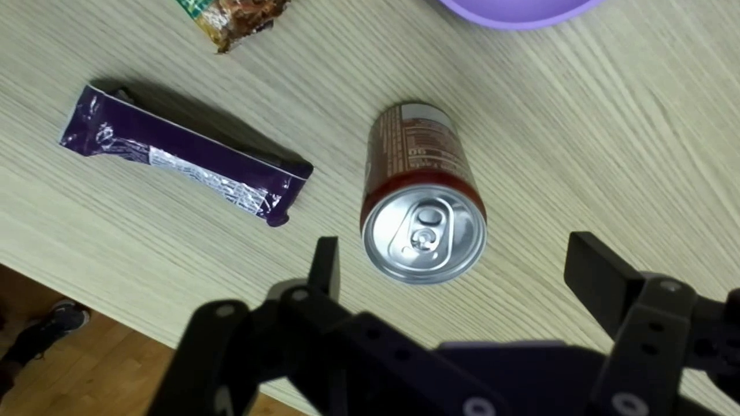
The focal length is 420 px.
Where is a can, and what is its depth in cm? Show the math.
Location: (422, 214)
Endpoints: (364, 191), (479, 195)
Apparent size = √((479 − 364)² + (195 − 191)²) = 115 px
True size ≈ 5.0 cm
Depth = focal length × true size / apparent size = 420 × 5.0 / 115 = 18.3 cm
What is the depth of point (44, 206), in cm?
30.3
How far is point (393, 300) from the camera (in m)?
0.337
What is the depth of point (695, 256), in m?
0.310
